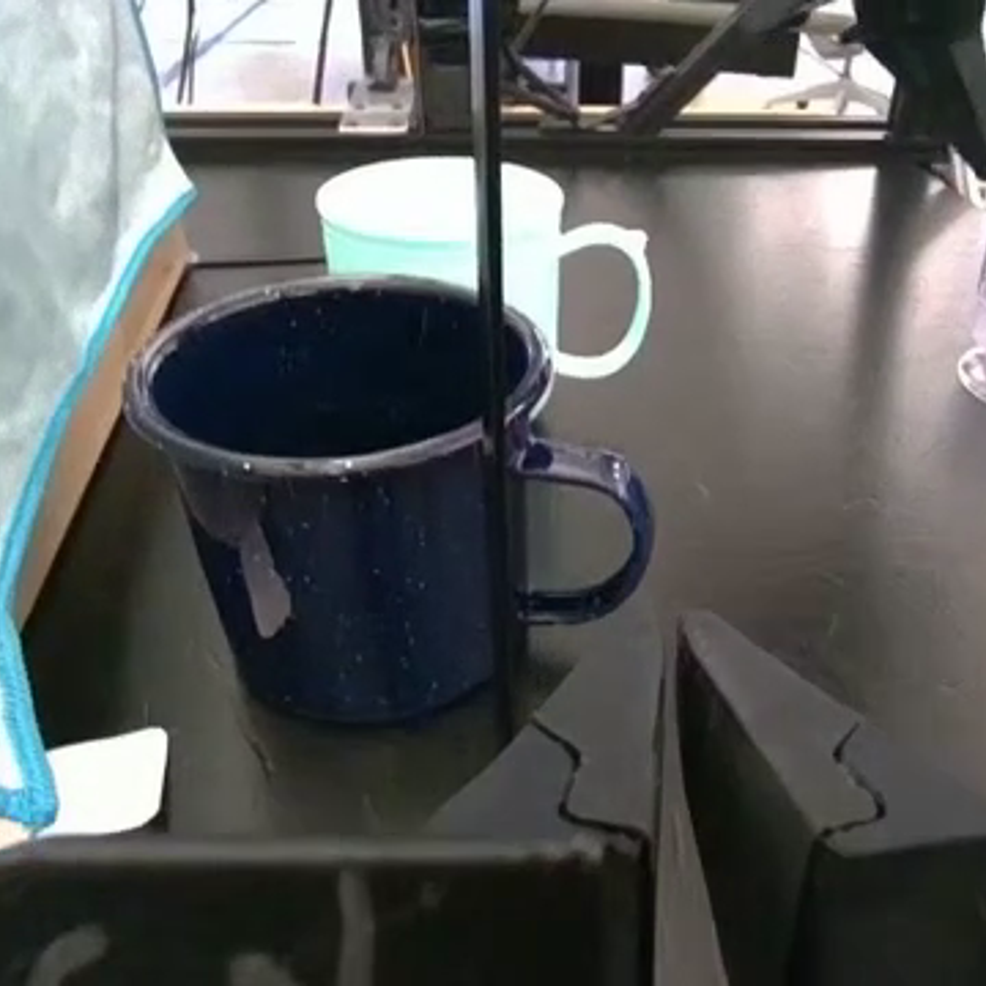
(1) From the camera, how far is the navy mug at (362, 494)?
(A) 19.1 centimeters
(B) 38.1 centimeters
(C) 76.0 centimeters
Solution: (A) 19.1 centimeters
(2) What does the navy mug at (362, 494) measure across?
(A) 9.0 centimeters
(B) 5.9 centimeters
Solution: (A) 9.0 centimeters
